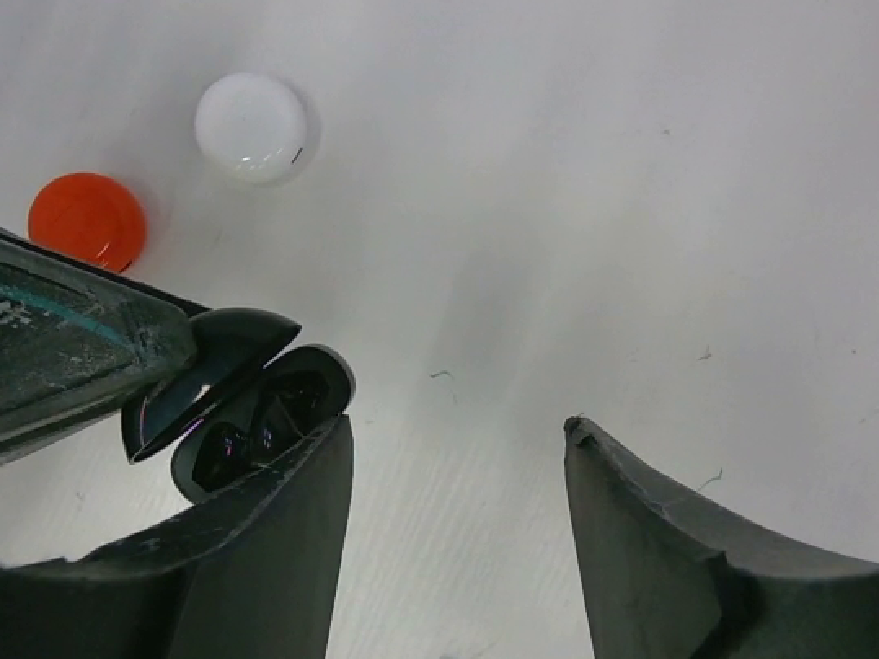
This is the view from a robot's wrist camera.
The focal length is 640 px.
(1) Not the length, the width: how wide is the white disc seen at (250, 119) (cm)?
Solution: 4.9
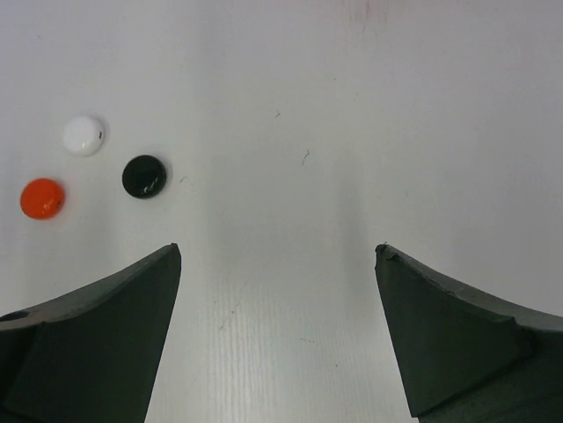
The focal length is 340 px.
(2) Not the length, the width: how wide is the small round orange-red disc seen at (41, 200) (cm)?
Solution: 4.8
